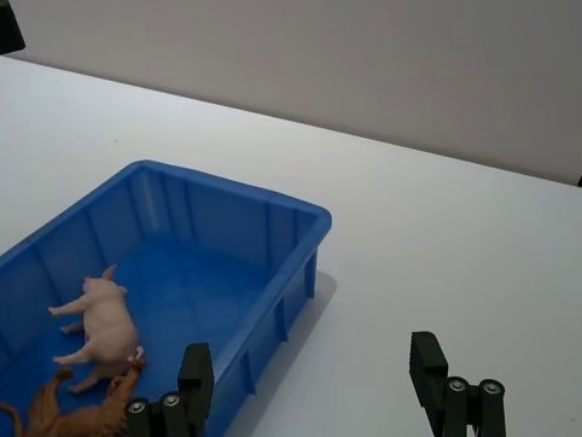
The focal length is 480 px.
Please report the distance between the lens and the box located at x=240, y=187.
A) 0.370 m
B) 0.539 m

A

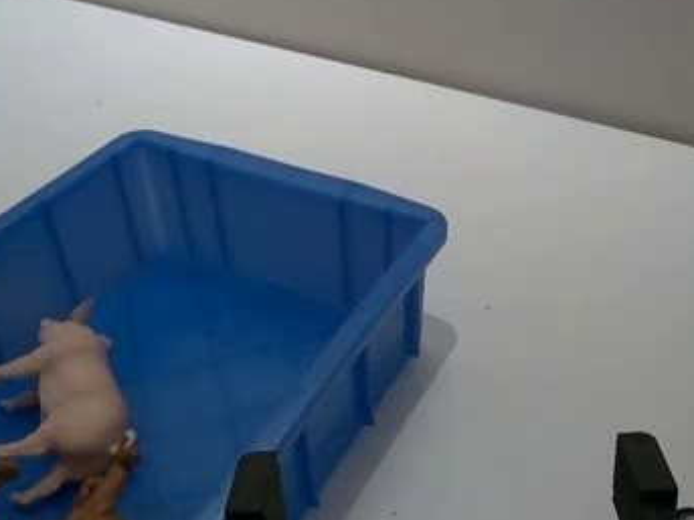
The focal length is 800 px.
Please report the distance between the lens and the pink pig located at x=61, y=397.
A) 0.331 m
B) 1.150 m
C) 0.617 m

A

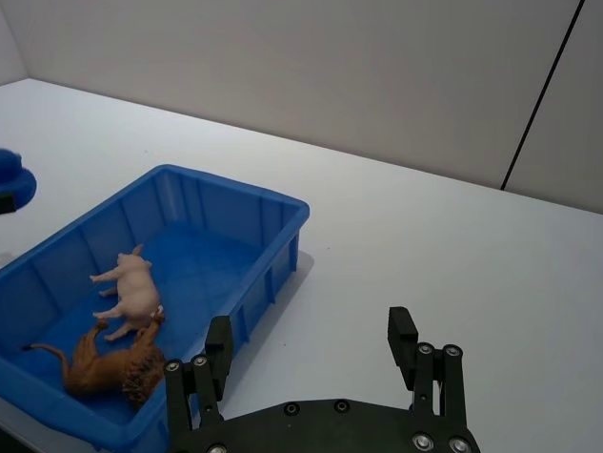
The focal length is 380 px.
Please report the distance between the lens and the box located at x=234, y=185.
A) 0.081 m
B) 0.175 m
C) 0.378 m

C

